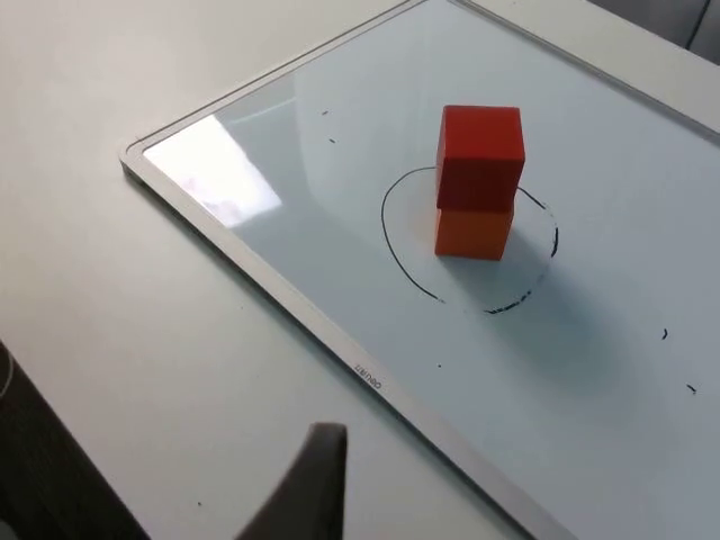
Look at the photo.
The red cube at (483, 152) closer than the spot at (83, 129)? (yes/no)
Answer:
yes
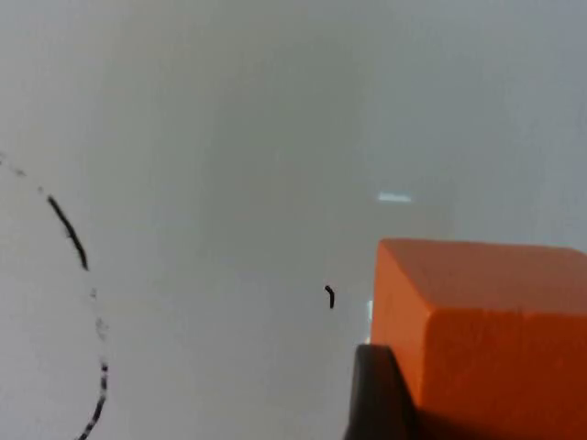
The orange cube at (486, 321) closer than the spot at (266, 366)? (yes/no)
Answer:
yes
